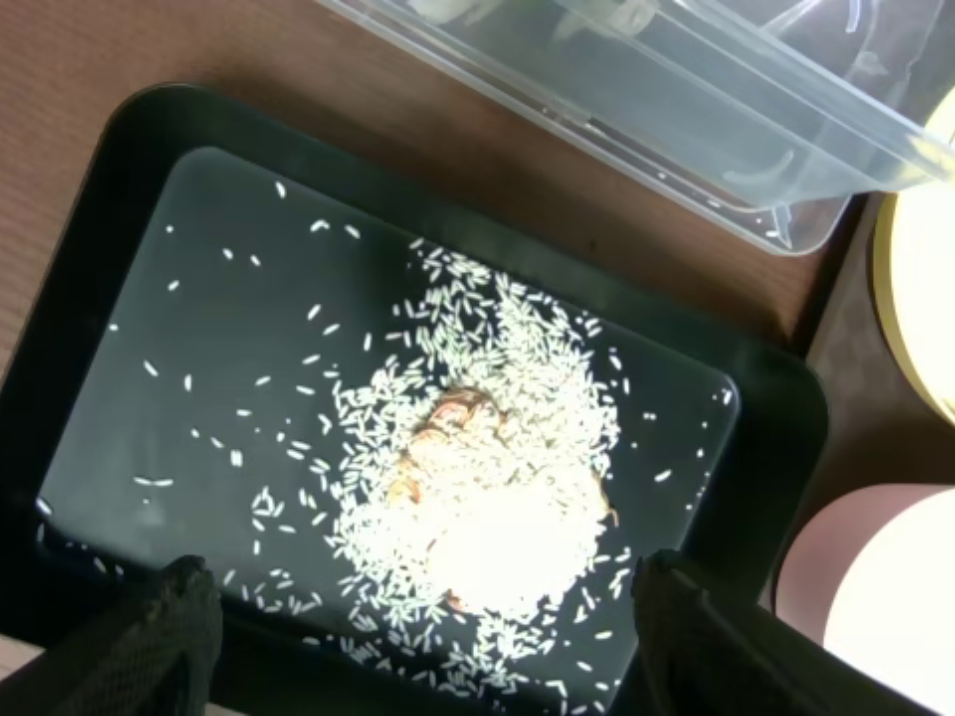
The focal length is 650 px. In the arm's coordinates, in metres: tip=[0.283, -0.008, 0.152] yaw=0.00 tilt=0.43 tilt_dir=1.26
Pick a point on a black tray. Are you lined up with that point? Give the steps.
Black tray: pixel (191, 160)
Spot straight below the gripper: (360, 427)
Offset right in the picture: about -0.063 m
Offset up in the picture: about 0.100 m
Picture right, in the arm's axes = (cos(yaw), sin(yaw)) = (cos(0.00), sin(0.00)) = (1.000, 0.000)
Picture up, in the arm's axes = (-sin(yaw), cos(yaw)) = (0.000, 1.000)
Move = offset right * picture right + offset up * picture up = -0.063 * (1.000, 0.000) + 0.100 * (0.000, 1.000) = (-0.063, 0.100) m
New position = tip + move = (0.283, -0.008) + (-0.063, 0.100) = (0.220, 0.092) m
Distance to move = sqrt((-0.063)^2 + 0.100^2) = 0.118 m
Lined up (within 0.02 m)? 0.118 >= 0.02, so no
